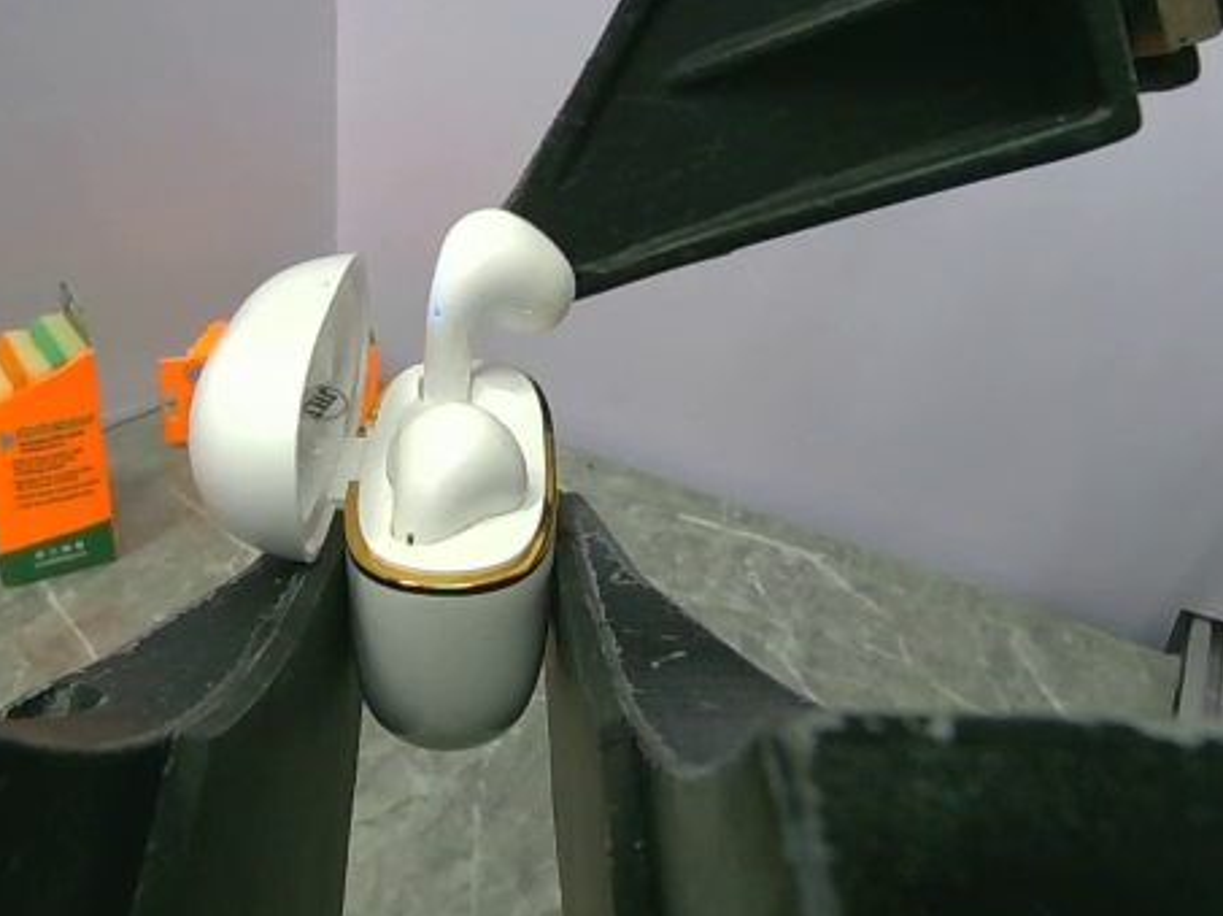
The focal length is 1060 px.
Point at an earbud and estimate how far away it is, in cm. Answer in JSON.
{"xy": [500, 274], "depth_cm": 13.4}
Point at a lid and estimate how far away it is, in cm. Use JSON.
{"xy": [279, 393], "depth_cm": 10.6}
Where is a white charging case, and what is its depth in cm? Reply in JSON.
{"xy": [446, 612], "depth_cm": 10.5}
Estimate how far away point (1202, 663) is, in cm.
61.4
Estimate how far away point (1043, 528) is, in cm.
68.7
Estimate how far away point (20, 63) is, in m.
0.693
